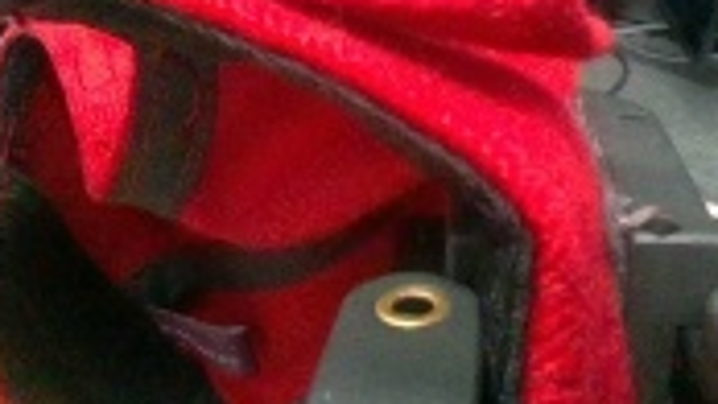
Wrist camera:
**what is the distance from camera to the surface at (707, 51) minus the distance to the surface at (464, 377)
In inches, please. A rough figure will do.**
73 inches

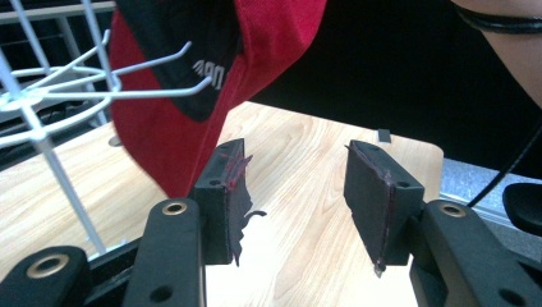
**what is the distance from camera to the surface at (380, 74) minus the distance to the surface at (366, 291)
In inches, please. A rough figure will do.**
37 inches

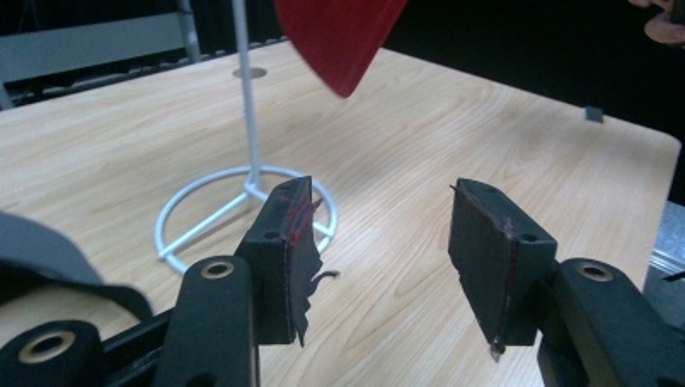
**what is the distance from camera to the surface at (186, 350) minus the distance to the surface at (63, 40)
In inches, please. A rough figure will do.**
-54 inches

